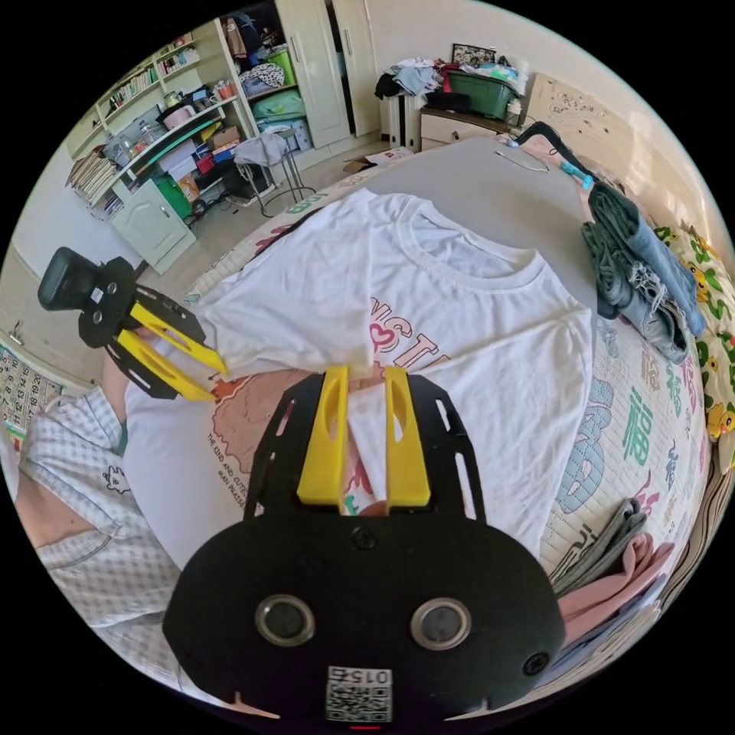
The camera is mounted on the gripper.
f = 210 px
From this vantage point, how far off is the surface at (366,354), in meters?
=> 0.216 m from the camera.
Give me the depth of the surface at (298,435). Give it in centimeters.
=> Roughly 7.7 cm from the viewpoint.
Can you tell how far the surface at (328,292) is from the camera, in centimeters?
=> The surface at (328,292) sits about 24.5 cm away.
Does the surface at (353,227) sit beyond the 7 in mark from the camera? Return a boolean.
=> true
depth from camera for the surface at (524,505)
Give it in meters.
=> I'd say 0.149 m.
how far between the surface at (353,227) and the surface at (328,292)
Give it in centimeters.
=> Close to 13.0 cm.
